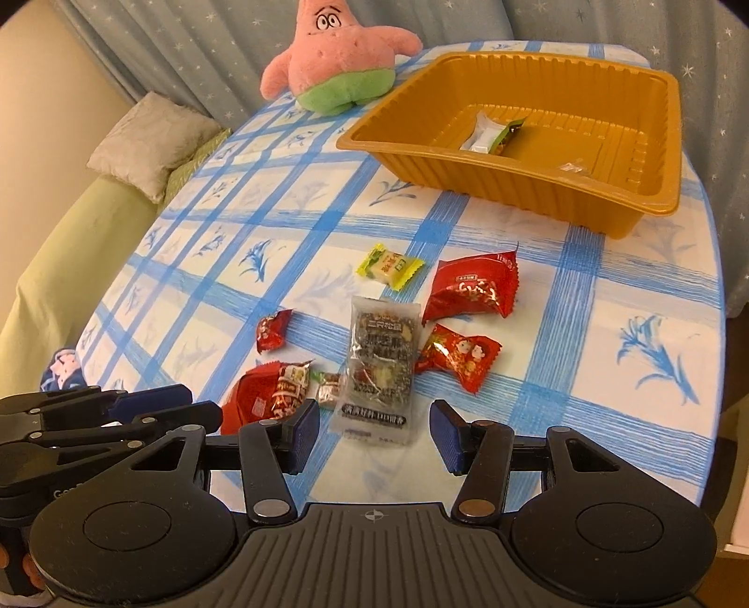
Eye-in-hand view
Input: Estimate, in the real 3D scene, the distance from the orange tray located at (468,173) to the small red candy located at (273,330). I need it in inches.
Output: 8 inches
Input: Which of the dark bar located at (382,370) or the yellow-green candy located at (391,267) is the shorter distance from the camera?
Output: The dark bar
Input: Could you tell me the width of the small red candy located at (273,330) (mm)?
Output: 24 millimeters
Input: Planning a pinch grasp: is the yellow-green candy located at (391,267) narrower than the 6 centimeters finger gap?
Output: Yes
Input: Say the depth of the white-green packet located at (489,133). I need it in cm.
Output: 27 centimeters
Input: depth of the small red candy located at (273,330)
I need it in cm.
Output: 26 centimeters
